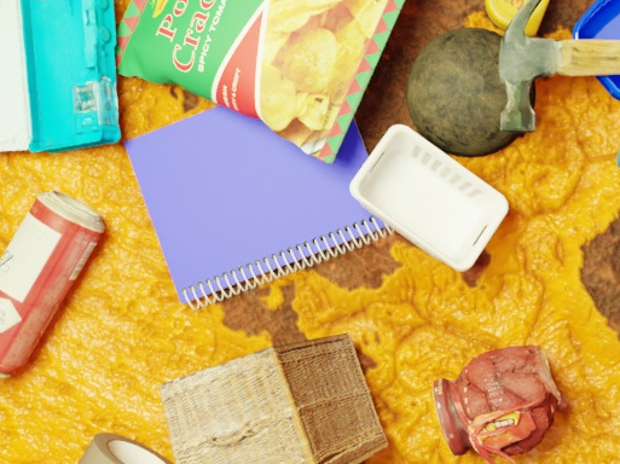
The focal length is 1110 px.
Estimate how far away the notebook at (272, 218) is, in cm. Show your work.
Endpoints: (153, 226), (364, 145)
Actual size ≈ 21.0 cm
Apparent size = √((364 − 153)² + (226 − 145)²) = 226 px
Depth = focal length × actual size / apparent size = 1110 × 21.0 / 226 = 103.1 cm
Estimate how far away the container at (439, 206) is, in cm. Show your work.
Endpoints: (368, 154), (489, 241)
Actual size ≈ 13.3 cm
Apparent size = √((489 − 368)² + (241 − 154)²) = 149 px
Depth = focal length × actual size / apparent size = 1110 × 13.3 / 149 = 99.1 cm
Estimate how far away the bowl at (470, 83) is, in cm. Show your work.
Endpoints: (464, 27), (464, 156)
Actual size ≈ 11.7 cm
Apparent size = 156 − 27 = 129 px
Depth = focal length × actual size / apparent size = 1110 × 11.7 / 129 = 100.7 cm
